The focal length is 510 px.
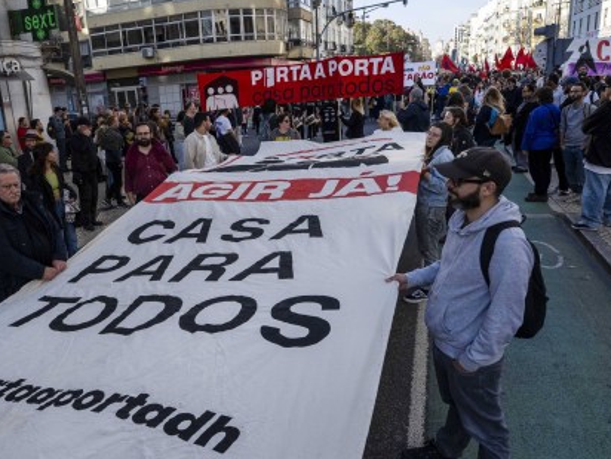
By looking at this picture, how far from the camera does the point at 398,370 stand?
4545mm

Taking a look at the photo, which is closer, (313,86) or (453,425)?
(453,425)

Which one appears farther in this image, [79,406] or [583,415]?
[583,415]

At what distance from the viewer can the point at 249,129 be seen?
2529 centimetres

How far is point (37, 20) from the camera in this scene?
1431 centimetres

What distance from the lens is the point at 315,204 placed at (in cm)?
447

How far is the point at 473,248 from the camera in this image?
274 centimetres

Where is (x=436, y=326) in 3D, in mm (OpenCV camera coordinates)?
(682, 514, 2925)

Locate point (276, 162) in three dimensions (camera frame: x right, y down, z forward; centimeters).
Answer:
(-37, -80, 604)

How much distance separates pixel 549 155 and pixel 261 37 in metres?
28.5

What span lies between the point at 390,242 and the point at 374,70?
768 cm

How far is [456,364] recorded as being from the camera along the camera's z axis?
2883 mm

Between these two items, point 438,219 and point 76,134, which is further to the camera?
point 76,134

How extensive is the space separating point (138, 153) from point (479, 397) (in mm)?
6052

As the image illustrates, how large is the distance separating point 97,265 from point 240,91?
7.77 m

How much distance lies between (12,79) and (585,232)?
15422mm

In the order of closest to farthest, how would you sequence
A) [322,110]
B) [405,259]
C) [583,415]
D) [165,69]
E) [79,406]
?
[79,406], [583,415], [405,259], [322,110], [165,69]

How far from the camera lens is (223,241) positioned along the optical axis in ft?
13.7

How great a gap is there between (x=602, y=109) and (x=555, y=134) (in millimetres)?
1749

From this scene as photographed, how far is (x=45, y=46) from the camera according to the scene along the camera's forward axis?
20945 millimetres

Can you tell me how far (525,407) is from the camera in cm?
417

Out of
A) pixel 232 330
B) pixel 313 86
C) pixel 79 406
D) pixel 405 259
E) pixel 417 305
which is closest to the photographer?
pixel 79 406

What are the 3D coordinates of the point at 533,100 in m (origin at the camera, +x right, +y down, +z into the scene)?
(4.41, -2.59, 10.89)
